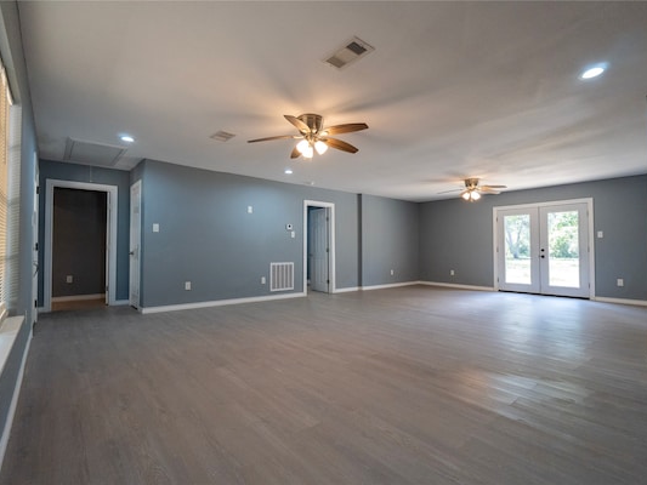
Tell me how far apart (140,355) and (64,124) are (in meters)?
2.74

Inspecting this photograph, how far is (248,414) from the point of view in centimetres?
211

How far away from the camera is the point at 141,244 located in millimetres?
5222

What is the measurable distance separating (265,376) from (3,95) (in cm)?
261

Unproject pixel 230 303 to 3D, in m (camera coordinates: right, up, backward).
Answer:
(-1.68, -1.10, -5.95)

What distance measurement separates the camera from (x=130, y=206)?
5882 millimetres

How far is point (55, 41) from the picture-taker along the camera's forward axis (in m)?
2.24

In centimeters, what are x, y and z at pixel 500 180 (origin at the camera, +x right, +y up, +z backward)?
(352, 124, -659)

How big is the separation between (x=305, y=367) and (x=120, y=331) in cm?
260

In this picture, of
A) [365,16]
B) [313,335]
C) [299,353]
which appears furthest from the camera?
[313,335]

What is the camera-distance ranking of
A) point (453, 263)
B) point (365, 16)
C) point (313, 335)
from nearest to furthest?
1. point (365, 16)
2. point (313, 335)
3. point (453, 263)

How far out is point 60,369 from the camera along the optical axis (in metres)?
2.82

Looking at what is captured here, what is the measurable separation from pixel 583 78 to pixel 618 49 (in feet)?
1.24

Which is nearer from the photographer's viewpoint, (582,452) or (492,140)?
(582,452)

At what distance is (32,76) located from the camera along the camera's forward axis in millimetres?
2694

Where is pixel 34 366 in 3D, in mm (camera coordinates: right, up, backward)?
(-2497, -1077, -2863)

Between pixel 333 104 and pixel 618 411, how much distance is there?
3.15m

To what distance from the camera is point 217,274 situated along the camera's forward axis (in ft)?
19.3

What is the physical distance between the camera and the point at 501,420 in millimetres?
2036

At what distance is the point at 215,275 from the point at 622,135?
609 cm

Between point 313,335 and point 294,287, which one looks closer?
point 313,335

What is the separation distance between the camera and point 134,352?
3288 mm
